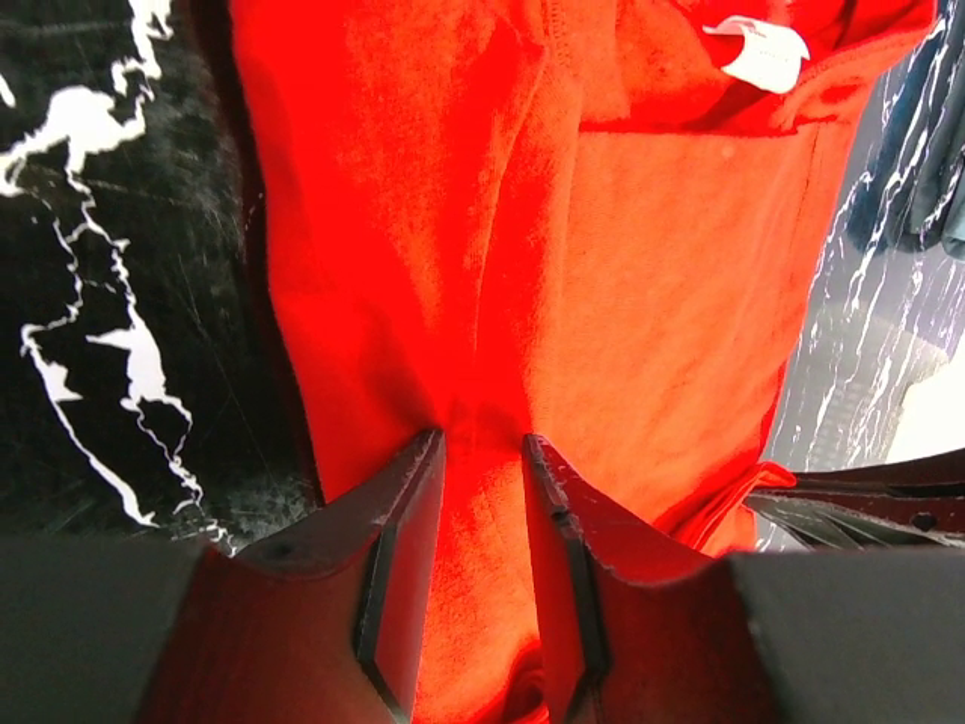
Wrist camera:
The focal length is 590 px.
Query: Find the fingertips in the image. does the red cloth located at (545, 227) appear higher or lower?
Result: Higher
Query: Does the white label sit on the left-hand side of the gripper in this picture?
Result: No
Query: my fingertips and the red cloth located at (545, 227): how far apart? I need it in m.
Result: 0.056
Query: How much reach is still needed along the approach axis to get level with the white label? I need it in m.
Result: 0.102
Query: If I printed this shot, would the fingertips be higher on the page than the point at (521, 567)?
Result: Yes
